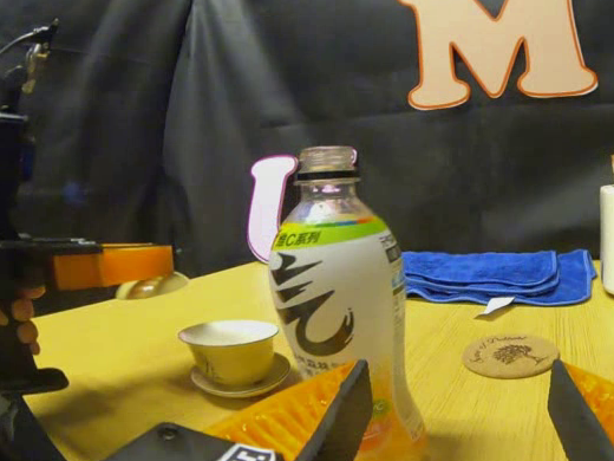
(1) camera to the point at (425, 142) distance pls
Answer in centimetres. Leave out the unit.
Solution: 73.5
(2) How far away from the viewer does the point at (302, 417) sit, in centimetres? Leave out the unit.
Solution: 11.2
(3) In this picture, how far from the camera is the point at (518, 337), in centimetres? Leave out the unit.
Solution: 35.4
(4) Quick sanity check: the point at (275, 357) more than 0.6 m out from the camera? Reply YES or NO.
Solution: NO.
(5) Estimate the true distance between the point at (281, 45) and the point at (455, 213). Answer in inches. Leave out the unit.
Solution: 25.4
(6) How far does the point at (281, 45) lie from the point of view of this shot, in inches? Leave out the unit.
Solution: 34.5
